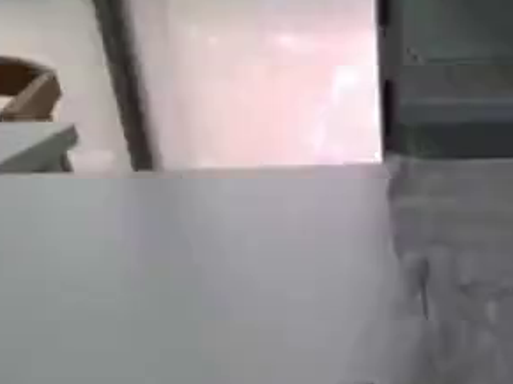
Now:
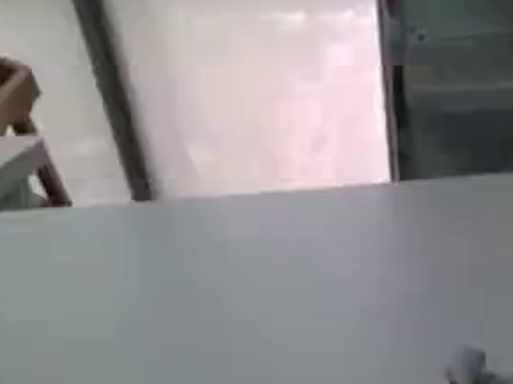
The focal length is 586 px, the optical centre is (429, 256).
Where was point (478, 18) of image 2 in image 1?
[470, 42]
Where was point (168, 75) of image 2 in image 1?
[180, 83]
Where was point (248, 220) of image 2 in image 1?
[245, 187]
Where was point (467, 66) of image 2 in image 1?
[455, 83]
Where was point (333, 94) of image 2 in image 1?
[333, 108]
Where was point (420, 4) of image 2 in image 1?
[416, 27]
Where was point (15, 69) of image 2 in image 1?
[39, 73]
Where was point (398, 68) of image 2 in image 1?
[390, 82]
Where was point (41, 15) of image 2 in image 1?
[65, 23]
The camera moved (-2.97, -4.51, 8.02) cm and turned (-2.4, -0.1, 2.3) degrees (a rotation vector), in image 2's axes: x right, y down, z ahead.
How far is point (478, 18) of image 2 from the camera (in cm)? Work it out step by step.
In image 1: (470, 42)
Lens distortion: small
With the camera's turn undone = (470, 42) rotated by (2.4, 0.1, -2.3) degrees = (462, 12)
Parallax in x = 462 - 478 = -16 px
Pixels from centre = 462 - 429 = 33 px
Depth = (focal length * move right - pixels from centre * move ahead) / parallax = (586 * (-2.97) - 33 * 8.02) / (-16) = (-1740.42 - 264.66) / (-16) = -2005.08 / (-16) = 125.3 cm
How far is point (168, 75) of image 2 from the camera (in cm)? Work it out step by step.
In image 1: (180, 83)
Lens distortion: small
With the camera's turn undone = (180, 83) rotated by (2.4, 0.1, -2.3) degrees = (171, 66)
Parallax in y = 66 - 75 = -9 px, too small to triangulate
Depth by eye: about 147.2 cm
